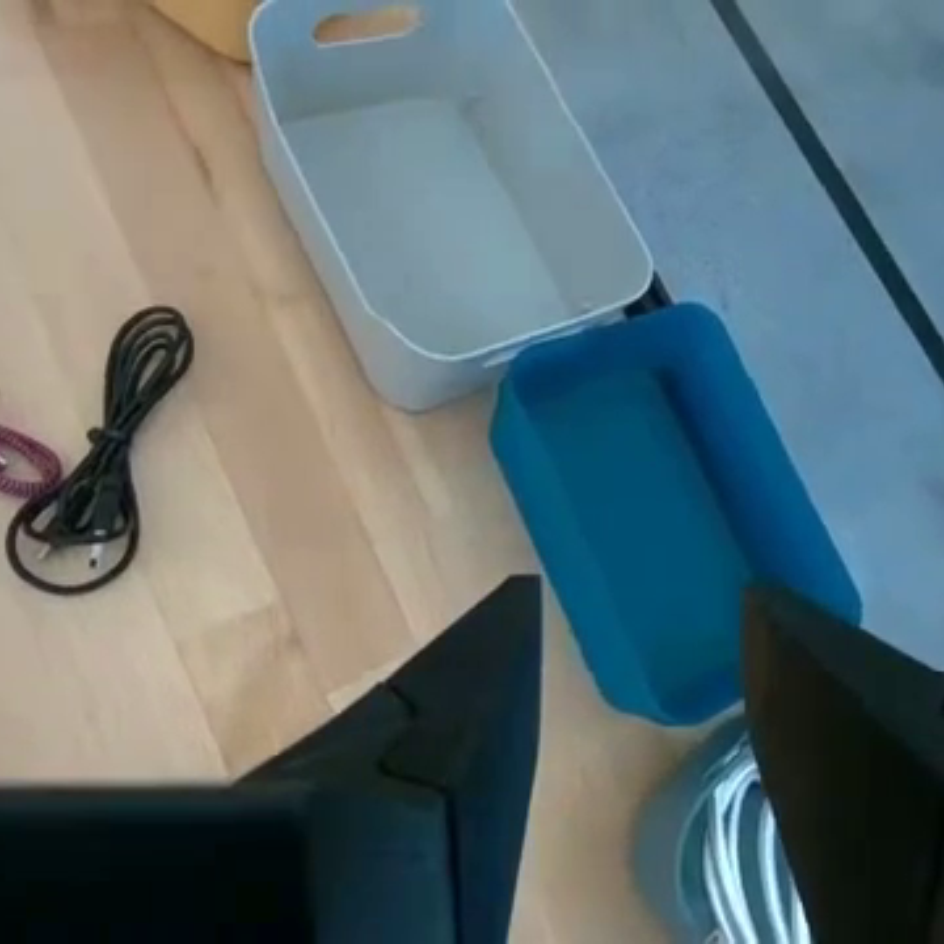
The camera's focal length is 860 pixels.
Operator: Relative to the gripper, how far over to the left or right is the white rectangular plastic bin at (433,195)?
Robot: For the white rectangular plastic bin at (433,195): 9 centimeters left.
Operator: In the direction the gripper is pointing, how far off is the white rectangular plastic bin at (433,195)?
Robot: Something like 41 centimeters.
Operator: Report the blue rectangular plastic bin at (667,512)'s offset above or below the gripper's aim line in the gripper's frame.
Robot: The TCP, moving up or down in gripper coordinates to center on the blue rectangular plastic bin at (667,512), needs to go 13 centimeters down.
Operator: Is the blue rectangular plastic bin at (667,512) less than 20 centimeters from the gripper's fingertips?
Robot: no
